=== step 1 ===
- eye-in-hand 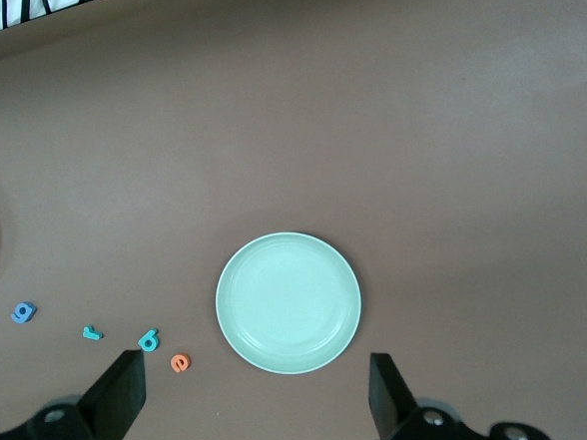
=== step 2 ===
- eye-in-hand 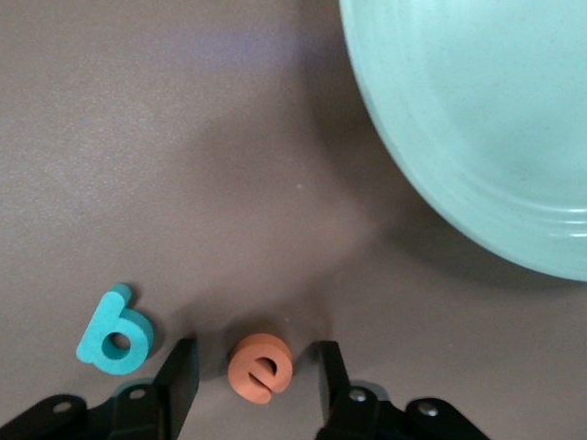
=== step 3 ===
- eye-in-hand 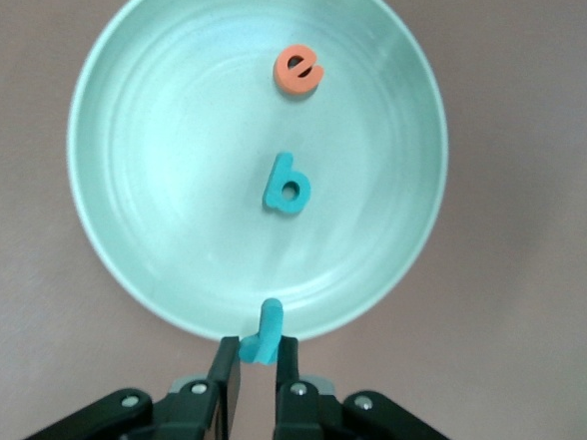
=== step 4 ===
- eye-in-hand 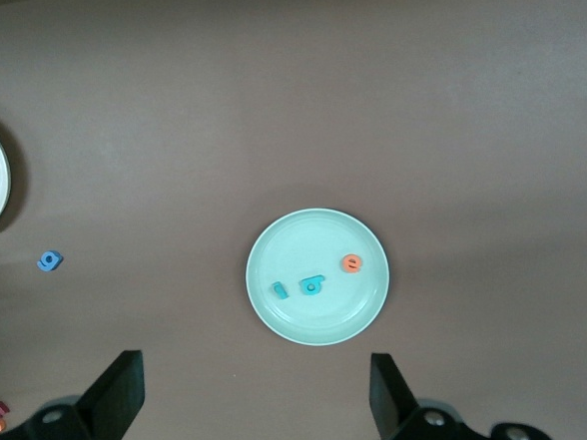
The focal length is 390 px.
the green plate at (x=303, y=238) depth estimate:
54.9 cm.
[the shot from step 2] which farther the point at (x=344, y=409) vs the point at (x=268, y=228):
The point at (x=268, y=228).
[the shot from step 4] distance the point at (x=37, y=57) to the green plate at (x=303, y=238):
45.4 cm.
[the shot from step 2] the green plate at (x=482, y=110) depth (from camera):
13.6 cm.
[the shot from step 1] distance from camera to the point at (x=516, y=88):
51.3 cm.
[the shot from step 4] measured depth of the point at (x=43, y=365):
60.0 cm.
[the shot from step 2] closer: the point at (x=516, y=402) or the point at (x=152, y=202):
The point at (x=152, y=202).
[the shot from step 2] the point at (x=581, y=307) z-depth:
16.0 cm.
